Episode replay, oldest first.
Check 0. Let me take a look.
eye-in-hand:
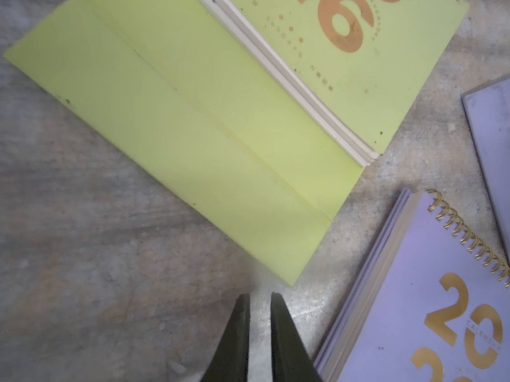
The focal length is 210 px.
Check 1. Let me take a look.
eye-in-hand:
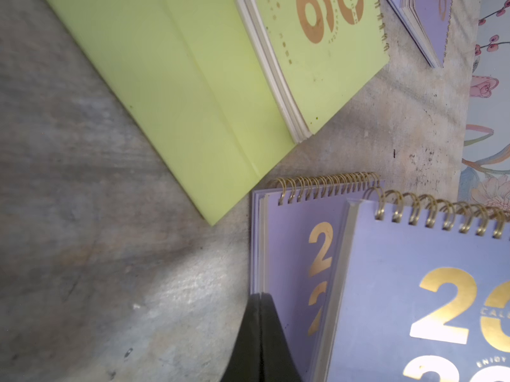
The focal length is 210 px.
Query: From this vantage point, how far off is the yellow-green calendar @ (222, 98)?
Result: Maybe 4.4 in.
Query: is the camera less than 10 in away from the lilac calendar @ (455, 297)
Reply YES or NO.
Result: YES
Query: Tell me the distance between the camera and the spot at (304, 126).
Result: It's about 5.3 in away.
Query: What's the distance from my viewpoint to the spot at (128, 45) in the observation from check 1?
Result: Looks like 3.3 in.
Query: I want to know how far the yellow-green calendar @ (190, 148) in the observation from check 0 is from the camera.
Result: Depth: 4.0 in.
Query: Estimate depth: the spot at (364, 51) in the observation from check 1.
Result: The depth is 6.7 in.
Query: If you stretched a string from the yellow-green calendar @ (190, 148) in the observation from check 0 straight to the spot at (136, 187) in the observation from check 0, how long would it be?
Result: About 1.1 in.
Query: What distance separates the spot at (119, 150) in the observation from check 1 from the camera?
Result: That's 3.6 in.
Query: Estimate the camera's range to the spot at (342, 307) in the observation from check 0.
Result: Looks like 4.7 in.
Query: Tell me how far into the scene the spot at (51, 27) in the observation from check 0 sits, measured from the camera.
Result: 3.6 in, roughly.
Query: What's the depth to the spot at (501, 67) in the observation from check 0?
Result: 6.7 in from the camera.
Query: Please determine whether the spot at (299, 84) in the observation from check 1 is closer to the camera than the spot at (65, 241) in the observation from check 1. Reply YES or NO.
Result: NO
